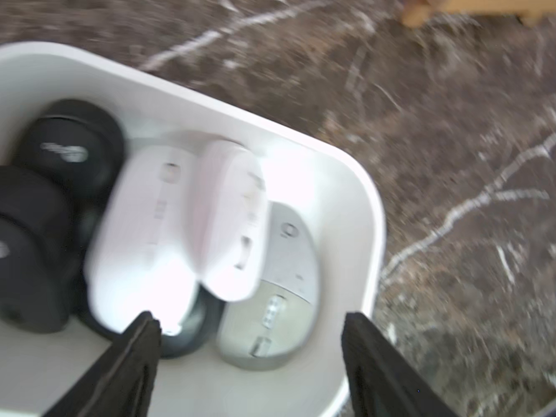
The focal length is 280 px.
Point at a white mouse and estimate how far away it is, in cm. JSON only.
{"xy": [228, 225], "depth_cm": 16.1}
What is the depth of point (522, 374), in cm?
28.7
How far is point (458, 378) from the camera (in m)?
0.27
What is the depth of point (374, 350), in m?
0.07
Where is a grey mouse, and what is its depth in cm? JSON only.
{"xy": [267, 324], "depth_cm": 19.6}
